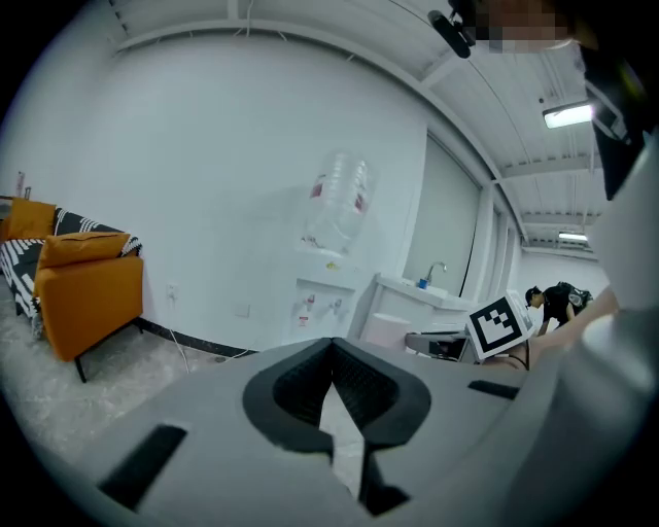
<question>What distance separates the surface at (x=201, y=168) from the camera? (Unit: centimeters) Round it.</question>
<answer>Approximately 68 cm</answer>
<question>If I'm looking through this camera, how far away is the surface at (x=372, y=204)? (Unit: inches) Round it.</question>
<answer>Approximately 41 in</answer>
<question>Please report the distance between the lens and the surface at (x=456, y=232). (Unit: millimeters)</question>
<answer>Approximately 1623 mm</answer>
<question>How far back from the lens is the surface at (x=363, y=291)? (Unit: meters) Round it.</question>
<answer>Approximately 1.10 m</answer>
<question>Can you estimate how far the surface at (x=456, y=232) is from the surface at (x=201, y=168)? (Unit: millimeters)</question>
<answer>Approximately 2536 mm</answer>
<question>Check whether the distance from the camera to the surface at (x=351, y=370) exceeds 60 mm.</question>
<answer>Yes</answer>
